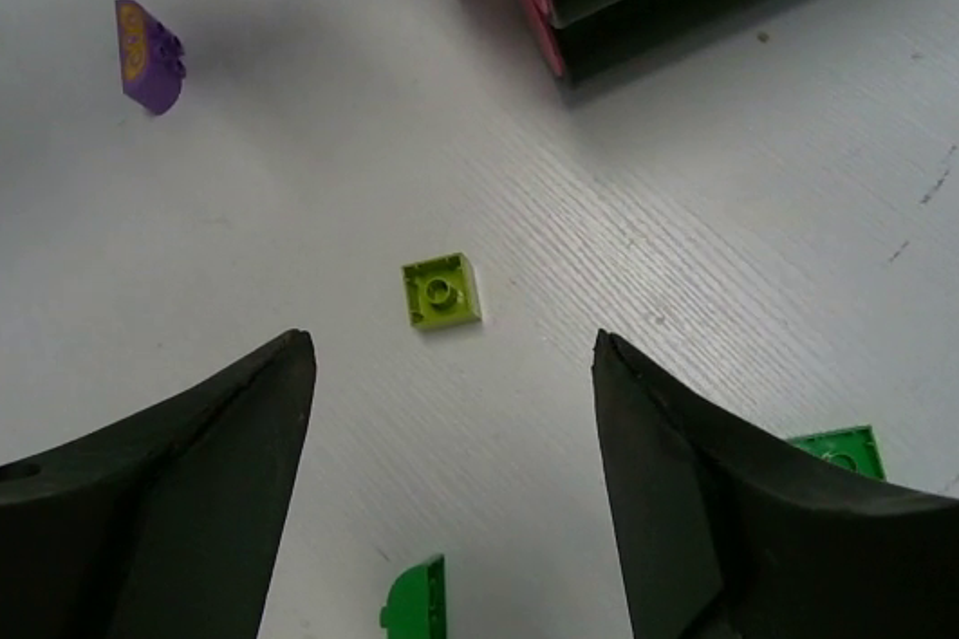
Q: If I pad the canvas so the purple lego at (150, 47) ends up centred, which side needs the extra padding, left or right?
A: left
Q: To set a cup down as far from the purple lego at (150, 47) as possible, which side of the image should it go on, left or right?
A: right
